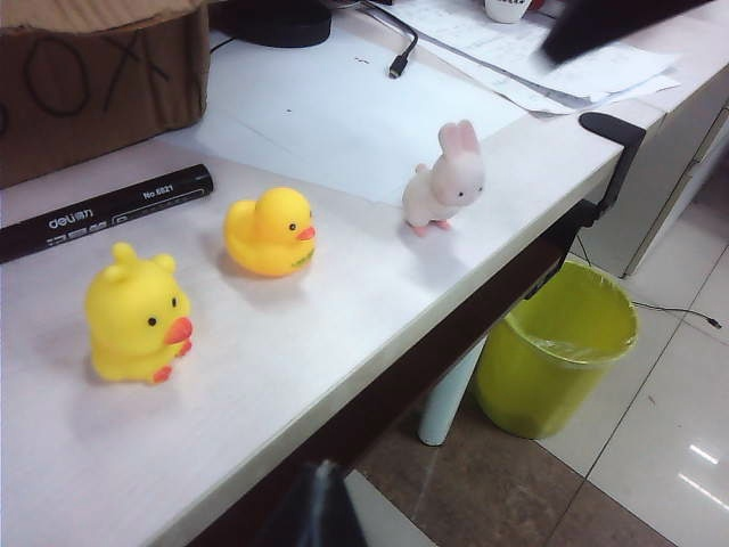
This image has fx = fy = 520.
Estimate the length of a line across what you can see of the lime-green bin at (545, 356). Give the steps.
Actual size ≈ 33.7 cm
Edge pixels: (492, 419), (611, 281)
Size in pixels = sqrt((611 - 492)^2 + (419 - 281)^2) = 182 px
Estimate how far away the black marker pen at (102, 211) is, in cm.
26.8
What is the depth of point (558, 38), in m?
0.236
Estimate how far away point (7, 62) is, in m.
0.264
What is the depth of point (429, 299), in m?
0.270
